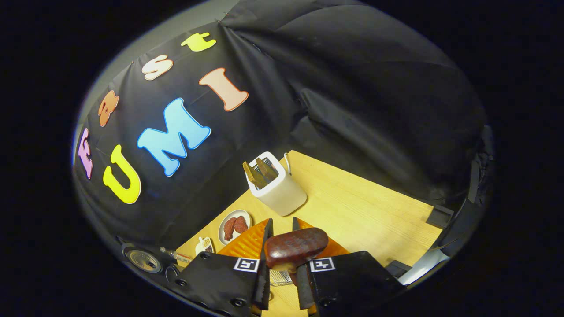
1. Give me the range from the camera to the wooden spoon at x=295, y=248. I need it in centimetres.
~6.7 centimeters
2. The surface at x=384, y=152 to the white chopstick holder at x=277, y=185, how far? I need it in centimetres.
~63.6 centimeters
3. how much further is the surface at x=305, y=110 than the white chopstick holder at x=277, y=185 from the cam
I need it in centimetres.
~43.9 centimeters
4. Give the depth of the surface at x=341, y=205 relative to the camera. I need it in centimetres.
~38.4 centimeters
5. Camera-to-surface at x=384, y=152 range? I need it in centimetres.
~63.3 centimeters
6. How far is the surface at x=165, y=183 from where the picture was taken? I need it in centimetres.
~55.3 centimeters
